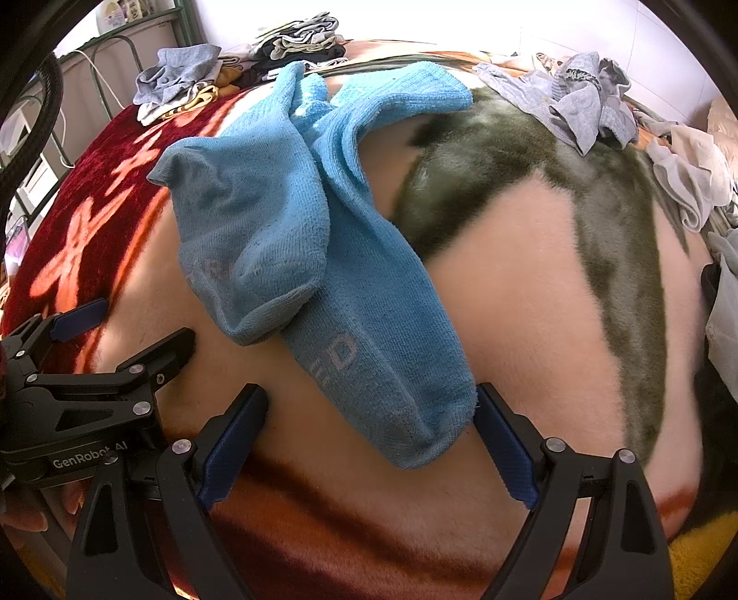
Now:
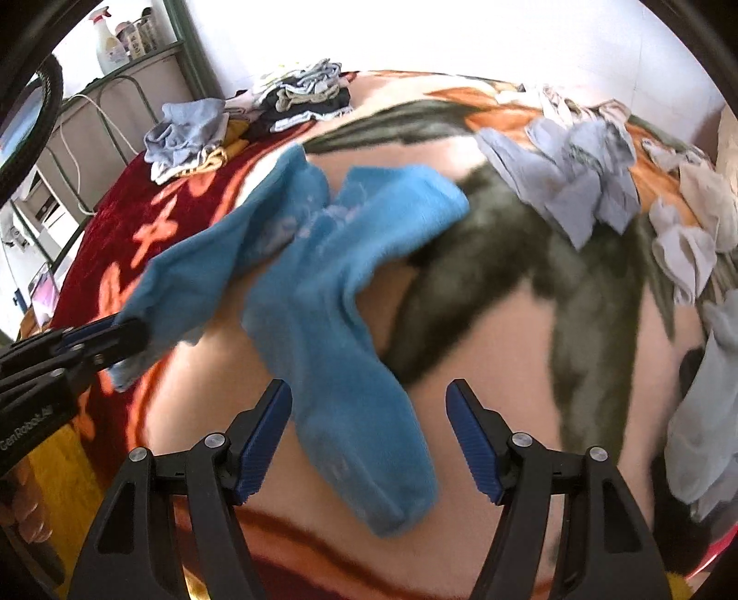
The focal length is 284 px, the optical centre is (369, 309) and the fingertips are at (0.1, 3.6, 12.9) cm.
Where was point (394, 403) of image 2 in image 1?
[405, 268]
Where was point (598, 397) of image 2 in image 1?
[633, 292]
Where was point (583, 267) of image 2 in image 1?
[592, 171]
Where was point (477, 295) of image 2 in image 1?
[490, 175]
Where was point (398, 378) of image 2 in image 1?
[409, 242]
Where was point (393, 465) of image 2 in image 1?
[409, 352]
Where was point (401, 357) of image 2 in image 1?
[409, 228]
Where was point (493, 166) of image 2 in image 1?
[492, 88]
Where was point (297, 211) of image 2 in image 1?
[294, 103]
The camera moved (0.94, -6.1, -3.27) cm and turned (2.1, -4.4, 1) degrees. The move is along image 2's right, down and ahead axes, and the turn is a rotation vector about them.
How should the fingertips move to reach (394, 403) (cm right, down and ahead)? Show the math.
Match in image 1: (405, 268)
Lens distortion: small
Corrected for the turn = (405, 268) rotated by (-2.1, 4.4, -1) degrees = (427, 277)
Shift in y = 277 - 403 = -126 px
Pixels from centre = 277 - 309 = -32 px
Depth = (focal length * move down - pixels from centre * move ahead) / shift = (284 * (-6.1) - (-32) * (-3.27)) / (-126) = (-1732.4 - 104.64) / (-126) = -1837.04 / (-126) = 14.6 cm
Right of the camera: about 1.4 cm
Down from the camera: about 5.0 cm
Offset = (right, down, depth) - fingertips = (1.4, 5.0, 14.6) - (0.1, 3.6, 12.9) = (1.3, 1.4, 1.7) cm
Is that point where the fingertips would close? maybe
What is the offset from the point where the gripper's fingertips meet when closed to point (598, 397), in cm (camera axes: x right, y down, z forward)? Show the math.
Match in image 1: (633, 292)
Lens distortion: too large to triangulate
Estimated depth: about 12.2 cm
Right of the camera: about 13.7 cm
Down from the camera: about 5.3 cm
Offset = (right, down, depth) - fingertips = (13.7, 5.3, 12.2) - (0.1, 3.6, 12.9) = (13.6, 1.7, -0.7) cm
Is that point where the fingertips would close? no
